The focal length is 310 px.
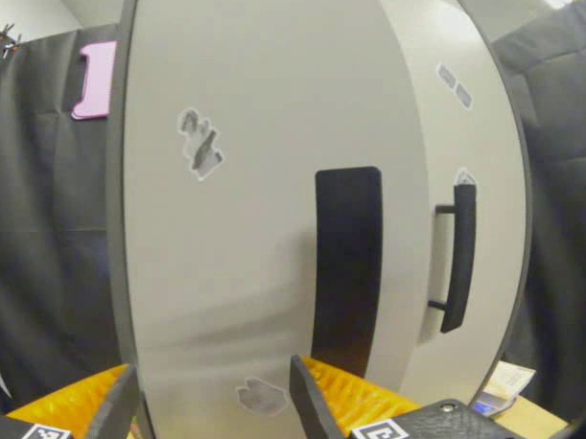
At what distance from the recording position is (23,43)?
0.685 meters

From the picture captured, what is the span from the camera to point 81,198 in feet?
2.489

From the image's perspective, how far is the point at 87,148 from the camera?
777 mm

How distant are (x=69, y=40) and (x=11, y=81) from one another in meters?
0.297

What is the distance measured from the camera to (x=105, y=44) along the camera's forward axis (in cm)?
79.6

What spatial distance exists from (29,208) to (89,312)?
42.7 cm

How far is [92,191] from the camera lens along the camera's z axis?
77.4cm

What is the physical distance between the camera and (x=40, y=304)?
0.677 m

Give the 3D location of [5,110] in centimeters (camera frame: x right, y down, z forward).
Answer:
(-96.8, -44.9, 64.9)

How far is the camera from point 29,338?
0.643 metres

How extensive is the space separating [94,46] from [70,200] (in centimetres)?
68.0

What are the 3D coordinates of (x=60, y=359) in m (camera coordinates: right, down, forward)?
(-0.724, 0.552, 0.697)

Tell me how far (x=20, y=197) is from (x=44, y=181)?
0.104 metres

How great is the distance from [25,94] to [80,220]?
60.6 centimetres

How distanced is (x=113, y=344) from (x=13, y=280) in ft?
1.326

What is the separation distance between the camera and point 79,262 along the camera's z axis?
2.436 ft

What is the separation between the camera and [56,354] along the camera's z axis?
692mm

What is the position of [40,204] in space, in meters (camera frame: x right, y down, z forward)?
(-0.758, -0.050, 0.703)
